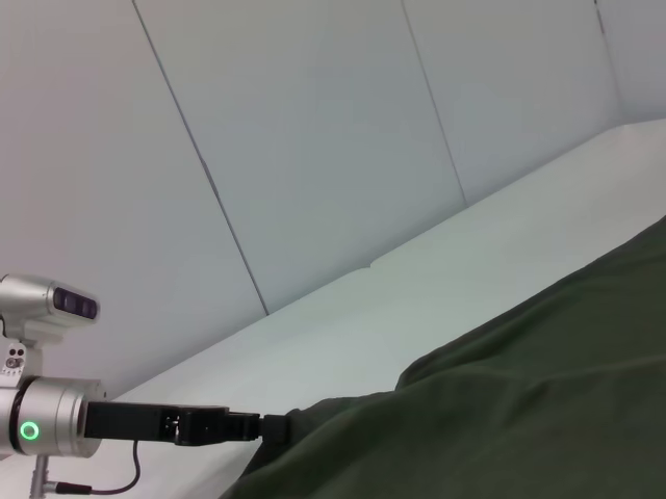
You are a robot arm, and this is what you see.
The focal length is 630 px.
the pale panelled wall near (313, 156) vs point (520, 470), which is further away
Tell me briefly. The pale panelled wall near (313, 156) is further.
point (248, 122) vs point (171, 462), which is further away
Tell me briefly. Point (248, 122) is further.
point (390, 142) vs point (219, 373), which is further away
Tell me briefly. Point (390, 142) is further.
